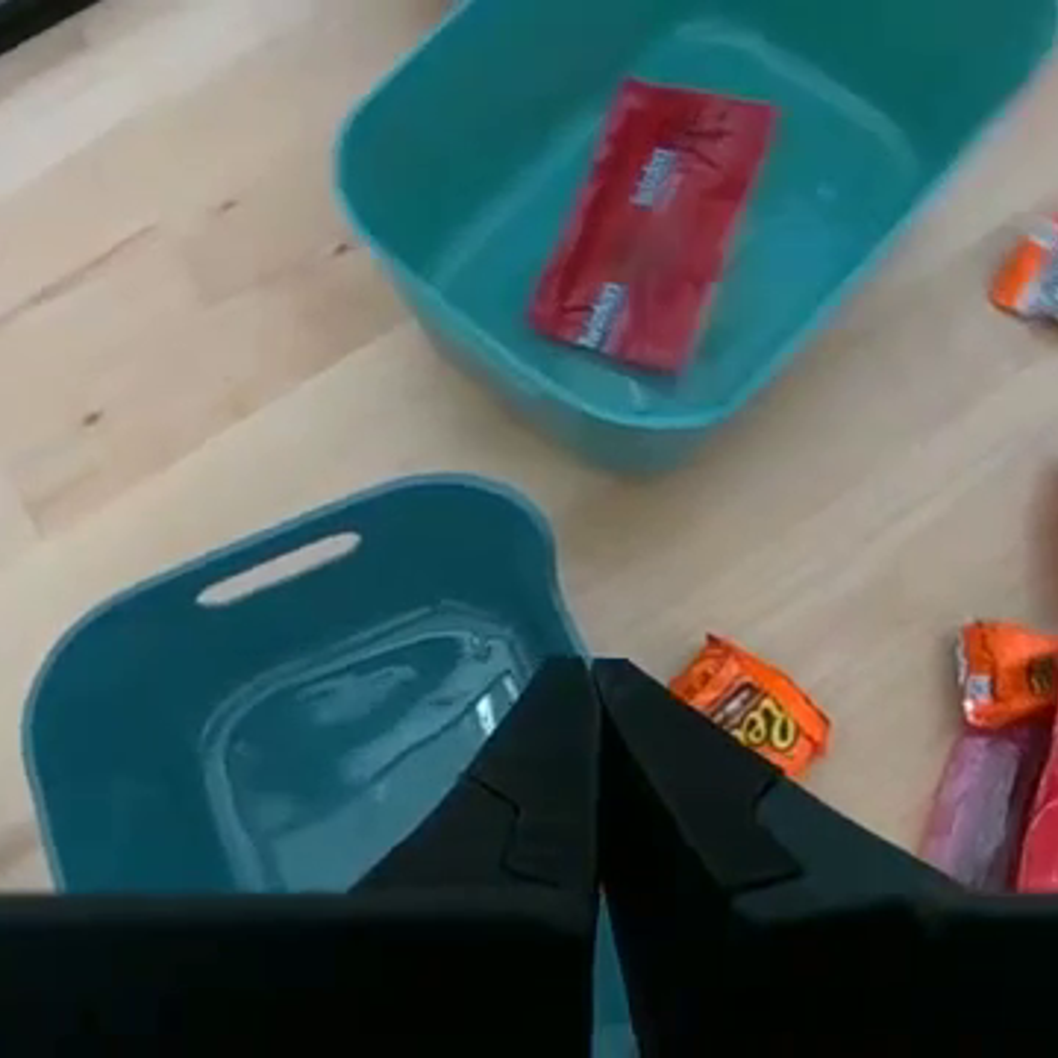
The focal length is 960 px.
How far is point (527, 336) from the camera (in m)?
0.340
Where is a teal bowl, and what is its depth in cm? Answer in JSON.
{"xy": [889, 74], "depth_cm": 34.0}
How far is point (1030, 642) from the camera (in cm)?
28.2
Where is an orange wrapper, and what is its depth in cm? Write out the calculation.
Position in the image: (727, 686)
Opposite edges: (696, 659), (821, 753)
Apparent size = √((821 - 696)² + (753 - 659)²) = 156 px
True size ≈ 4.7 cm
Distance from the camera = focal length · true size / apparent size = 960 · 4.7 / 156 = 28.9 cm
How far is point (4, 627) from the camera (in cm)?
32.9
